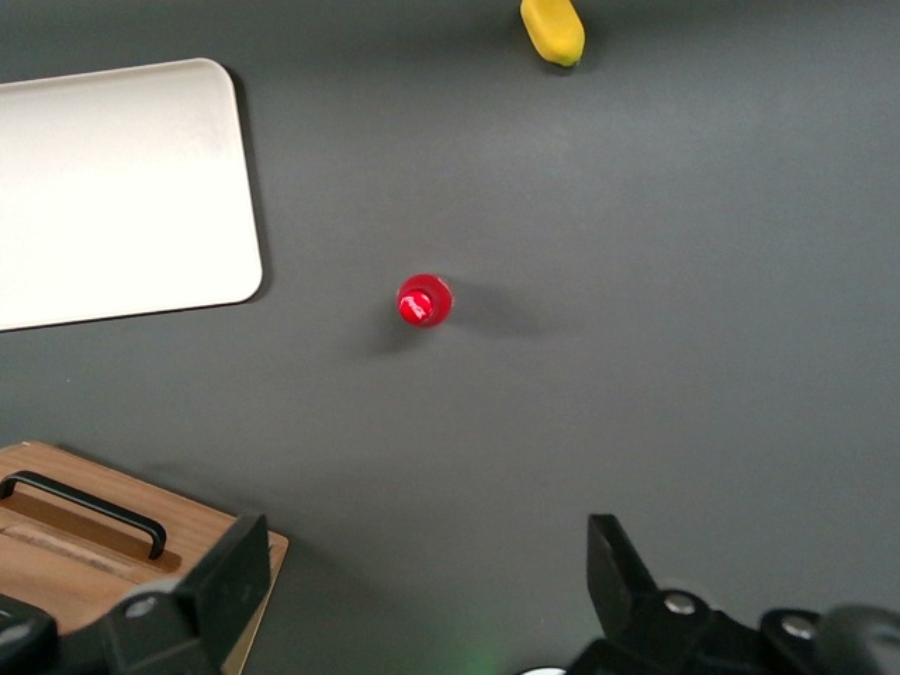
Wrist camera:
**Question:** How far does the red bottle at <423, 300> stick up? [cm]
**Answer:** Around 15.8 cm.

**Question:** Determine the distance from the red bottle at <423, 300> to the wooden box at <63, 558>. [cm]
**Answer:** Around 41.1 cm.

